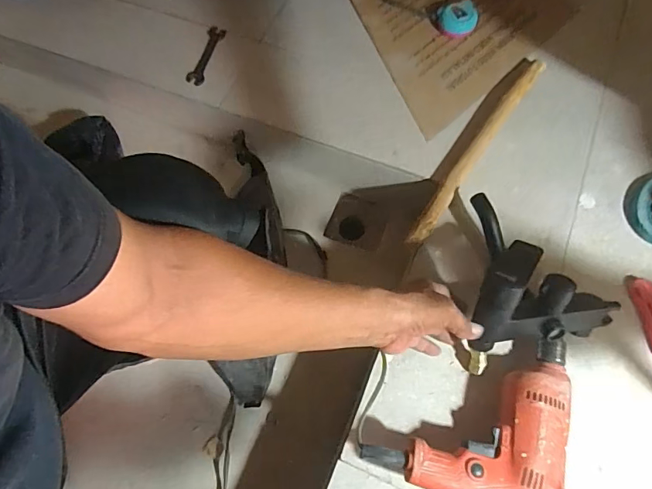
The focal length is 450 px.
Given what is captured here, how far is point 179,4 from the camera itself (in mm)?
862

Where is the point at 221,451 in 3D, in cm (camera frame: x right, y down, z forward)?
(-15.7, 31.0, 66.2)

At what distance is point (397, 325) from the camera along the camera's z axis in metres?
0.467

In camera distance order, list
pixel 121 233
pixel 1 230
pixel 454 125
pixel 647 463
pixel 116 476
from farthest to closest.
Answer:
pixel 454 125, pixel 116 476, pixel 647 463, pixel 121 233, pixel 1 230

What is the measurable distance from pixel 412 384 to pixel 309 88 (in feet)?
1.683

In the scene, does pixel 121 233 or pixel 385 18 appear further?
pixel 385 18

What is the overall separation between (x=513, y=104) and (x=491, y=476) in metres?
0.530

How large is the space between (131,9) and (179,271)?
0.775 meters

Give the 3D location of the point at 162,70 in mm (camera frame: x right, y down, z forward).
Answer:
(-295, -312, 789)

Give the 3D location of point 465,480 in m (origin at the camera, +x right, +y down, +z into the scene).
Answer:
(0.148, 0.253, 0.490)

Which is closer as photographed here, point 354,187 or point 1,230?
point 1,230

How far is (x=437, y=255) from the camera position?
0.657m

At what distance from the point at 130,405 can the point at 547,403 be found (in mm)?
578

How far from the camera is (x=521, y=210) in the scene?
0.685 m

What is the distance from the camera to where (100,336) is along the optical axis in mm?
315

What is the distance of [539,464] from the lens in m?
0.491

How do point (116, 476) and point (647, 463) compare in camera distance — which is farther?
point (116, 476)

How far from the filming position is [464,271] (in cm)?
64.9

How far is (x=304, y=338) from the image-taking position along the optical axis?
1.364 ft

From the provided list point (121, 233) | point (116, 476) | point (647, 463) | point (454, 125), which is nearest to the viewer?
point (121, 233)

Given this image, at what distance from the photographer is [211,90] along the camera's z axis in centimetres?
77.9

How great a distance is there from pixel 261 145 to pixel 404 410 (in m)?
0.521

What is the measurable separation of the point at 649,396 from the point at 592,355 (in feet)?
0.257
